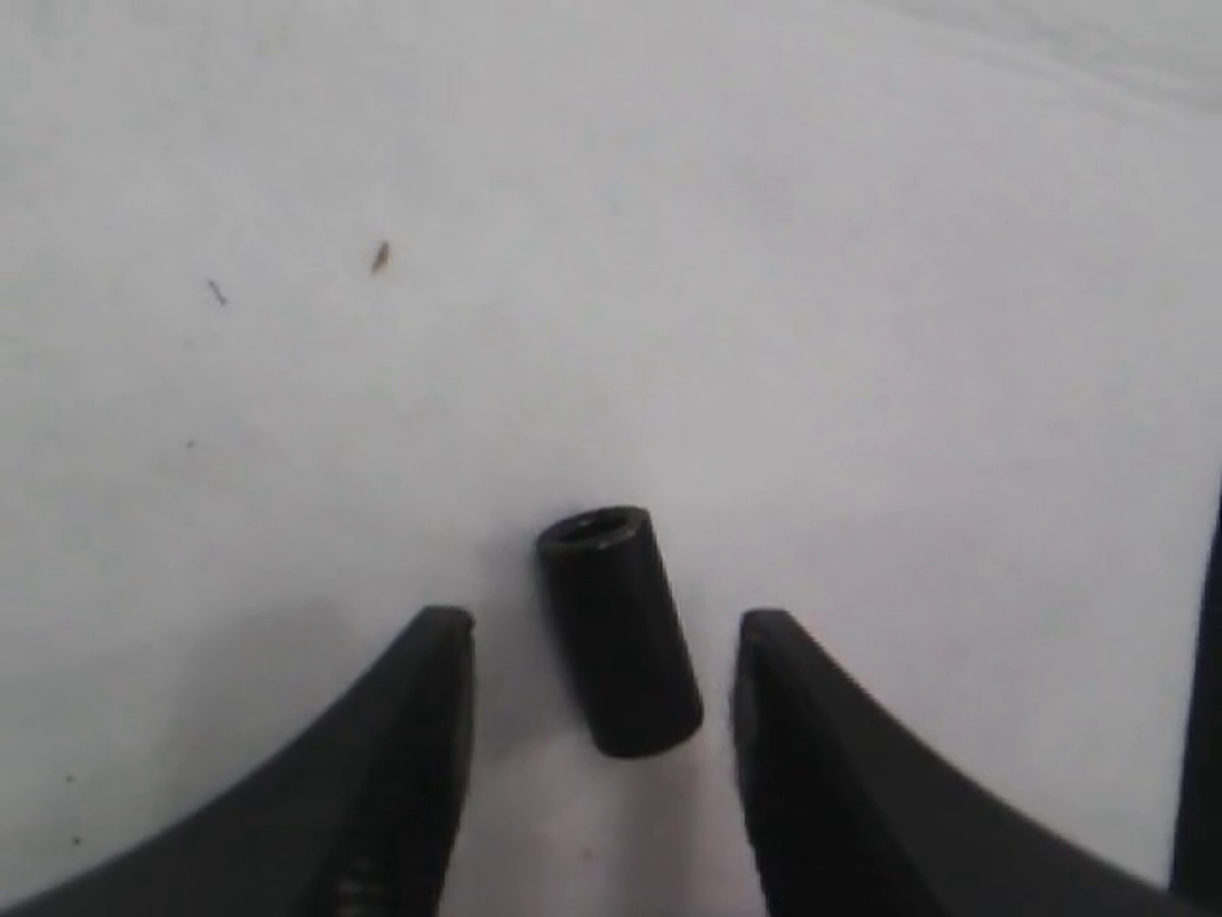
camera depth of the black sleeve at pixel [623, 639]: 14.1 cm.
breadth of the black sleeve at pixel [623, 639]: 2.0 cm.
